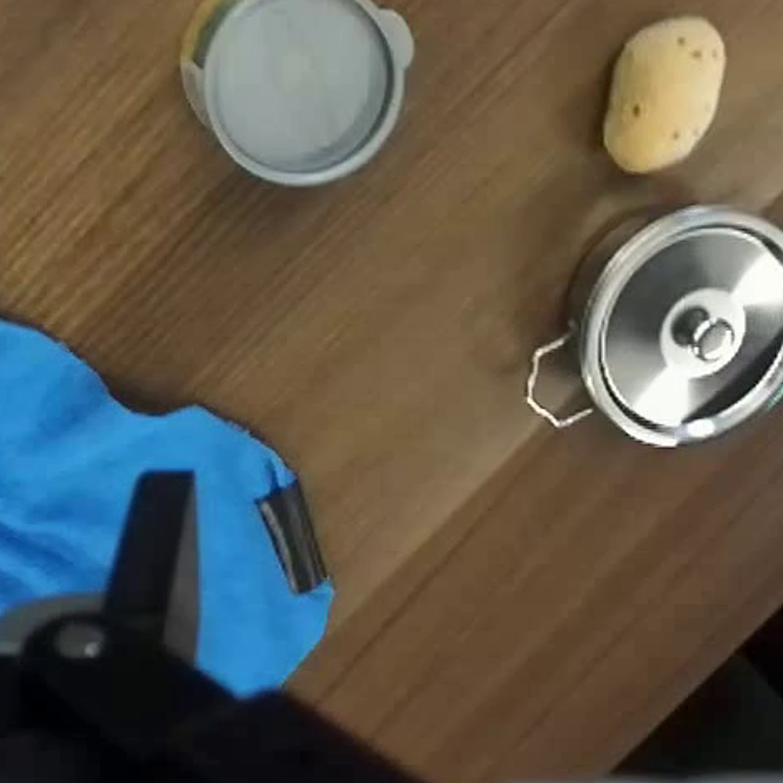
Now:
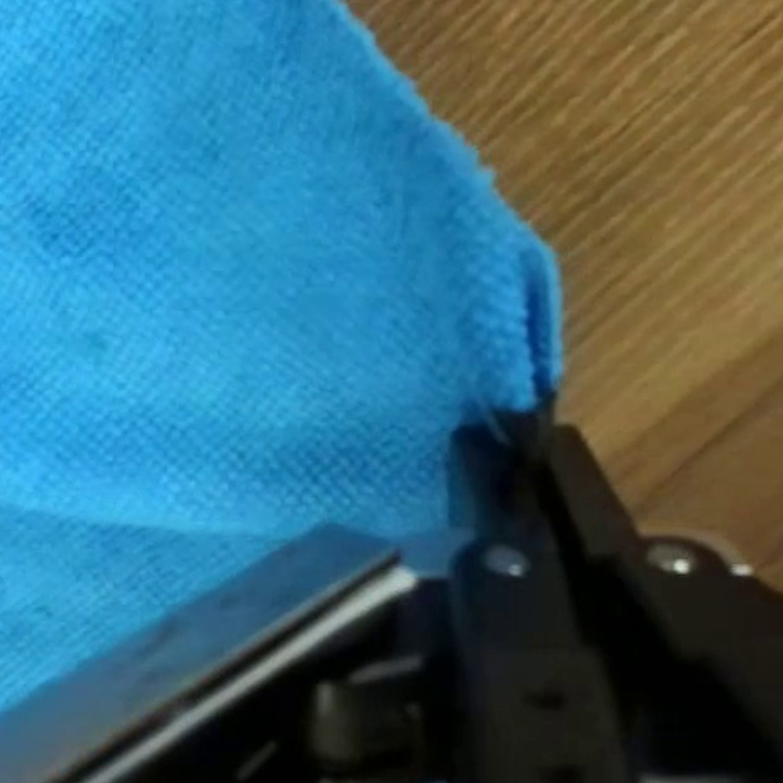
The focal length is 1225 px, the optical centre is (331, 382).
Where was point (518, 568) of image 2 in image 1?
on the gripper
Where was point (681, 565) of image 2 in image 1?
on the gripper
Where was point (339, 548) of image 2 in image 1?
moved
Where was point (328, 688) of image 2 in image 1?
on the gripper
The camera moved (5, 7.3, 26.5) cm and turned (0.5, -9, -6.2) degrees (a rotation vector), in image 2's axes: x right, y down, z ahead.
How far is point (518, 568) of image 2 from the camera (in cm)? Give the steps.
Same point in image 1: it moves with the camera, so can't triangulate
Depth ≈ 12.6 cm
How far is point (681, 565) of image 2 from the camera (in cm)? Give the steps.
Same point in image 1: it moves with the camera, so can't triangulate
Depth ≈ 12.7 cm
